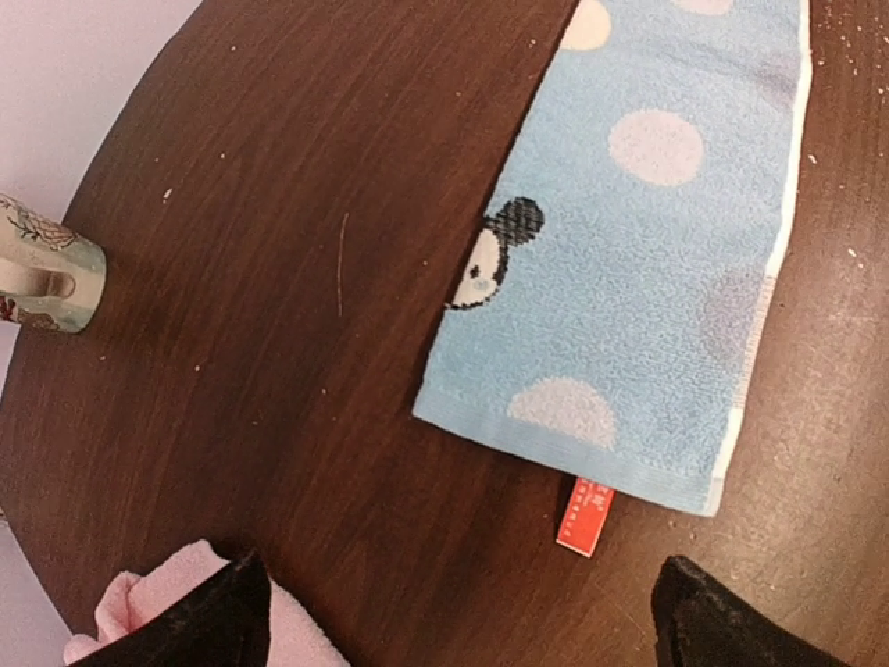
What is the fingertip distance to the pale pink fabric towel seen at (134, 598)? Reply in plain English. Answer: About 24.1cm from the pale pink fabric towel.
How far away is the red tag from the hand's fingertips? Reply in plain English. Answer: I estimate 8.7cm.
